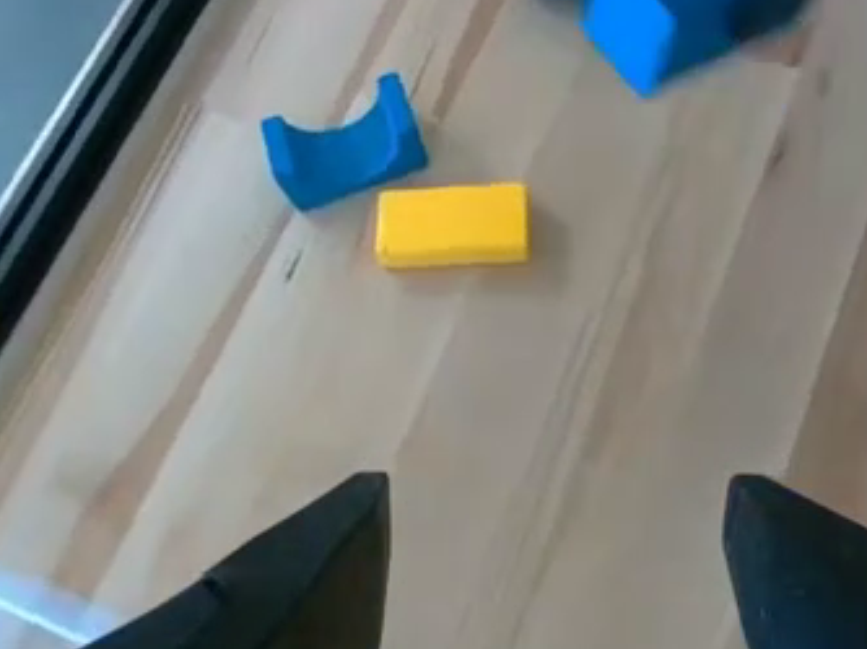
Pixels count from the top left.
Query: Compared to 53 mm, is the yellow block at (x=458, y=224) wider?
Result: no
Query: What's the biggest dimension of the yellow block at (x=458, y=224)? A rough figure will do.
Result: 60 mm
